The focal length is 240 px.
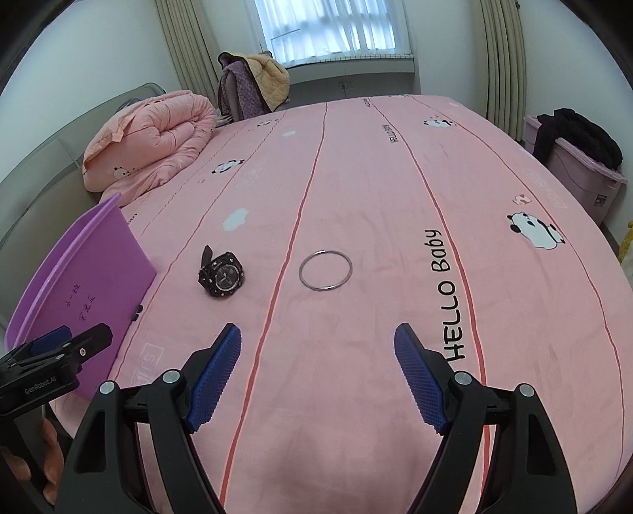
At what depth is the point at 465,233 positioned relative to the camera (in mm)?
316

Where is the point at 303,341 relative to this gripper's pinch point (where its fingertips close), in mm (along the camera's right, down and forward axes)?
(-18, 44, 137)

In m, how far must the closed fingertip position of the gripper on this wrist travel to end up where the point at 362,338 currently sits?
0.14

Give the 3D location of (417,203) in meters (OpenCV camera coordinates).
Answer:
(0.173, -0.117, 0.389)

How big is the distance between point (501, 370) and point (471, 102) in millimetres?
2502

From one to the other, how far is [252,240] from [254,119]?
1.28 meters

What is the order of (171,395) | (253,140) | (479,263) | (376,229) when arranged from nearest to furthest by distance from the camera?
(171,395), (479,263), (376,229), (253,140)

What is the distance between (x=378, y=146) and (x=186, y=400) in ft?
2.24

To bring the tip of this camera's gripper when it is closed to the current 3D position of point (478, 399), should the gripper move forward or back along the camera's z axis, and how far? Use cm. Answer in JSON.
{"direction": "back", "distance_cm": 7.1}

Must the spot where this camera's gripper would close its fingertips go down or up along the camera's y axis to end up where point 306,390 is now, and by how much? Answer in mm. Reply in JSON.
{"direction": "down", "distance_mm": 86}

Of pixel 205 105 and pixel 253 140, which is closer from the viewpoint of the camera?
pixel 253 140

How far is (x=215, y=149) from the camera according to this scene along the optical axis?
1.01 meters

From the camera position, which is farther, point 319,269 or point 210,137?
point 210,137

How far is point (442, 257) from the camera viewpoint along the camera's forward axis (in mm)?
298

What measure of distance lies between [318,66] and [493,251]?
2.44m

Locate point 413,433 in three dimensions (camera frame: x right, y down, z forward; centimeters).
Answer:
(8.7, 15.0, 17.3)

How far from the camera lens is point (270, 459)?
179 millimetres

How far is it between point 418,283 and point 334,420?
0.610ft

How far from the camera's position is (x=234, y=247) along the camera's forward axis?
41.5 centimetres

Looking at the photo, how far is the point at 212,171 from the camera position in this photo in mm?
754

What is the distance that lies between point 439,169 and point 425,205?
0.513 ft

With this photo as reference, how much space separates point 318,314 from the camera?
0.944ft

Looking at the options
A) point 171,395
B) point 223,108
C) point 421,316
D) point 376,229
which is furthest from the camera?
point 223,108

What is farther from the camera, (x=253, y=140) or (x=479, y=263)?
(x=253, y=140)

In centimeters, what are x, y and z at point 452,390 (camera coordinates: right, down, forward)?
(4.7, 4.2, 6.7)

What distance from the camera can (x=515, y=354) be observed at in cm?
18.8

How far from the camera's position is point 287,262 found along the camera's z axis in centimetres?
36.0
